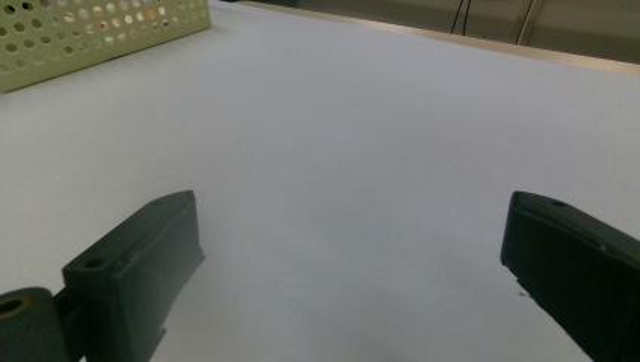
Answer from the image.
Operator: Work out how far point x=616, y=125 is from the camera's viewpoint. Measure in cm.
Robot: Approximately 25.5cm.
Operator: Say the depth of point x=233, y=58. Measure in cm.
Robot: Estimated at 38.8cm.
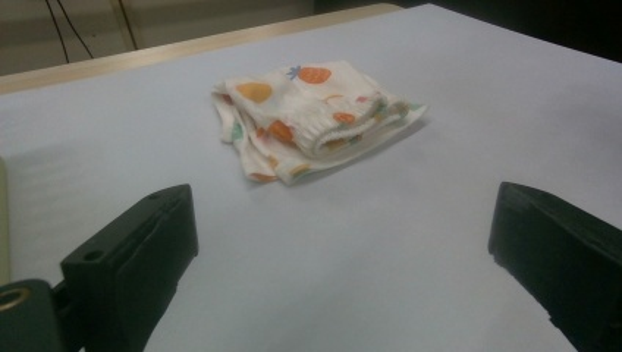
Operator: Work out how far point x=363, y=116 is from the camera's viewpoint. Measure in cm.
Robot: Approximately 23.6cm.
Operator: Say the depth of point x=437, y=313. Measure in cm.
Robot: Estimated at 16.3cm.
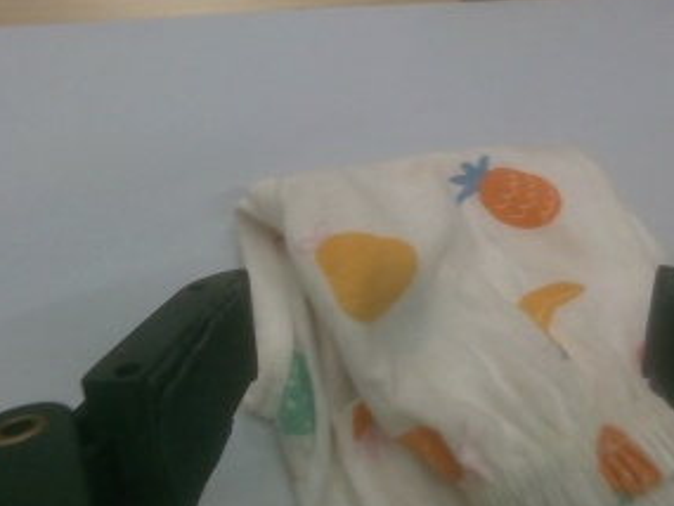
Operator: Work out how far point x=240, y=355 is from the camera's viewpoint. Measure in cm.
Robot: Approximately 9.4cm.
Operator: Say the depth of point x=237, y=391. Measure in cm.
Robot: Estimated at 9.3cm.
